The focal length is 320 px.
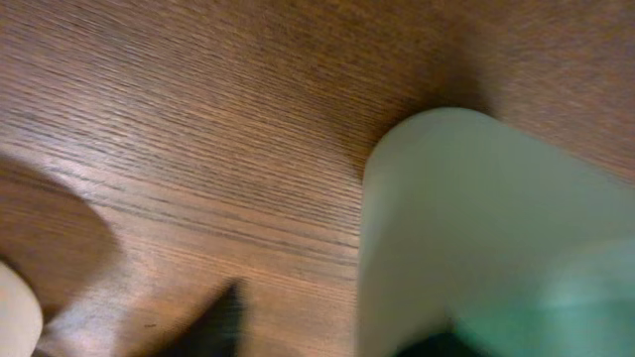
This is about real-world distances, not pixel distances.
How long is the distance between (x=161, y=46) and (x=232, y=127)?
35mm

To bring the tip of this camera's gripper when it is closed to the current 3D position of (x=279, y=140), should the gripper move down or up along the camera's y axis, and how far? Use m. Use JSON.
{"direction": "up", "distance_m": 0.049}

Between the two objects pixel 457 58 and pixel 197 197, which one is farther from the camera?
pixel 197 197

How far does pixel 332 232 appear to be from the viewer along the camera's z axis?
14.7 cm

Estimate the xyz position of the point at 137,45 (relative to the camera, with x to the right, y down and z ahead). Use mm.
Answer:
(-61, -45, 107)

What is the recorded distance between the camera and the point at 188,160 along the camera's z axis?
5.07 inches

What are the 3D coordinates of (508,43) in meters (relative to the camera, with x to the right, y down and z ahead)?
(0.063, -0.045, 0.106)

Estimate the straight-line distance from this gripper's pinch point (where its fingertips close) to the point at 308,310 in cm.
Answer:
8.8

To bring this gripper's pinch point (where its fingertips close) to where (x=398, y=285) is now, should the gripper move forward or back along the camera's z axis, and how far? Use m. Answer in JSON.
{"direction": "back", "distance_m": 0.028}

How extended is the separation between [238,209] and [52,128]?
77 millimetres

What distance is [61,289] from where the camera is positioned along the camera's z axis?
0.547 feet

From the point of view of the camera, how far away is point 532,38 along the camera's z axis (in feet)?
0.346

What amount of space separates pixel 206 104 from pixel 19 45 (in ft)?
0.207

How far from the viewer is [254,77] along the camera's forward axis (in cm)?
11.2

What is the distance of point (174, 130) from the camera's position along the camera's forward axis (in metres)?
0.122

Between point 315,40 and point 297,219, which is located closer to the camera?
point 315,40

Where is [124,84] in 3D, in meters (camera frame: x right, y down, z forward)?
(-0.069, -0.034, 0.114)

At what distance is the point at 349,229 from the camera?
0.479ft

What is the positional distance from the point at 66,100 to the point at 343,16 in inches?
4.08

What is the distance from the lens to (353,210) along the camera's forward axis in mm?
141

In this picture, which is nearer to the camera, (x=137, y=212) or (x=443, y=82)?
(x=443, y=82)

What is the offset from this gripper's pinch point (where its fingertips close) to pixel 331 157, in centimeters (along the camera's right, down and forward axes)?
(0.6, -4.2, 3.2)

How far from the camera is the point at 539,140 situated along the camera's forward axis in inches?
4.80

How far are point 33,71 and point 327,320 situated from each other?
0.559 ft

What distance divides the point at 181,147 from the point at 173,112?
0.046 ft
